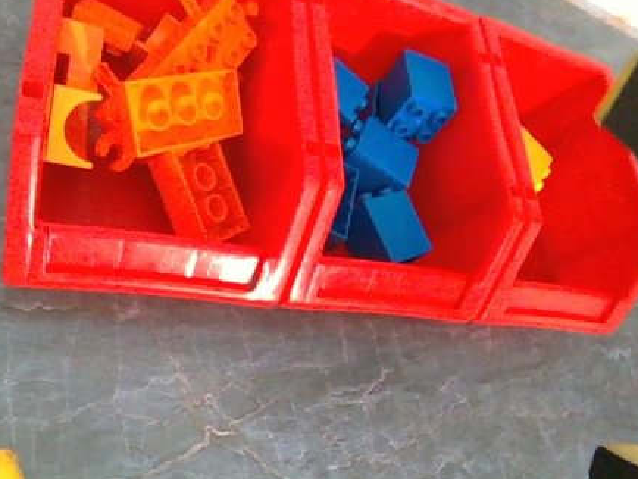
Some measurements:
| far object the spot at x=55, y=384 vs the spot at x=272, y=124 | the spot at x=272, y=124 |
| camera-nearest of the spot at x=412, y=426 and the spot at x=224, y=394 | the spot at x=224, y=394 |
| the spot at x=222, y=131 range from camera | 284mm |
